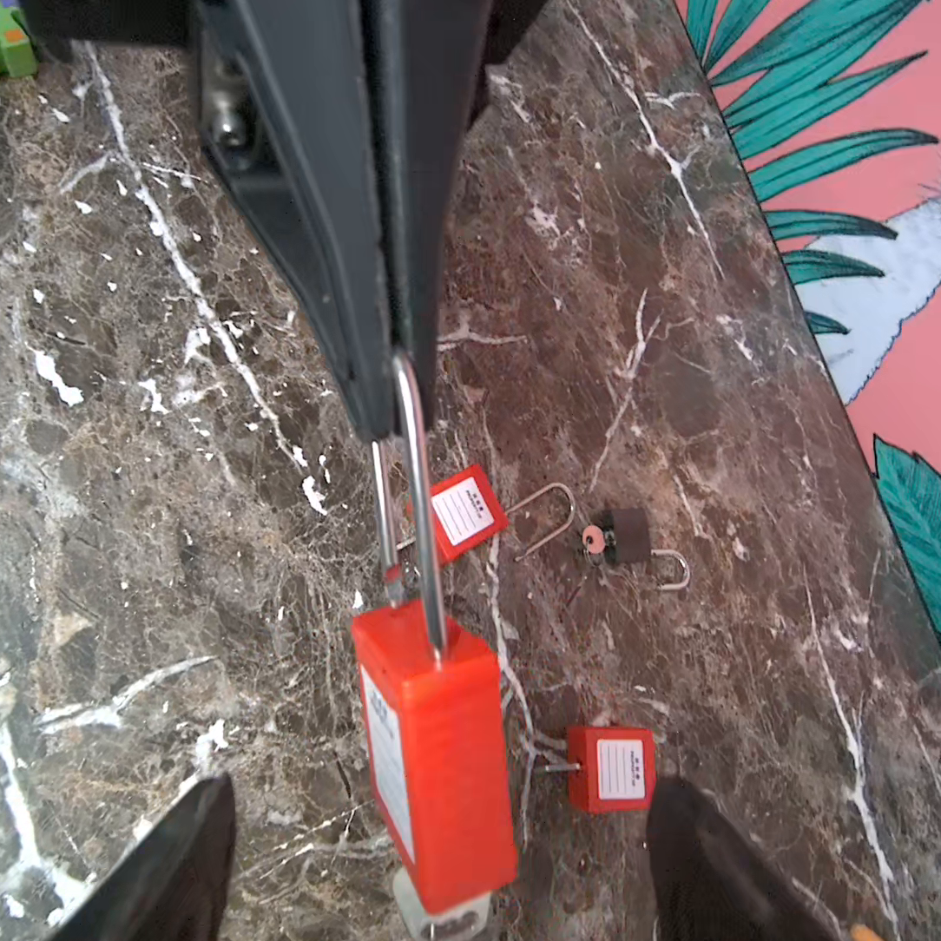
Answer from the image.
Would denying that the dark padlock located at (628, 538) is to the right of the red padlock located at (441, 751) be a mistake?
yes
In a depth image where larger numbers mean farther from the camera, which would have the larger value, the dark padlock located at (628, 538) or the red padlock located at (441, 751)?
the dark padlock
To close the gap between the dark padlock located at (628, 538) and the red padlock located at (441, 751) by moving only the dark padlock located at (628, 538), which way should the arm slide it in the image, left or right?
left
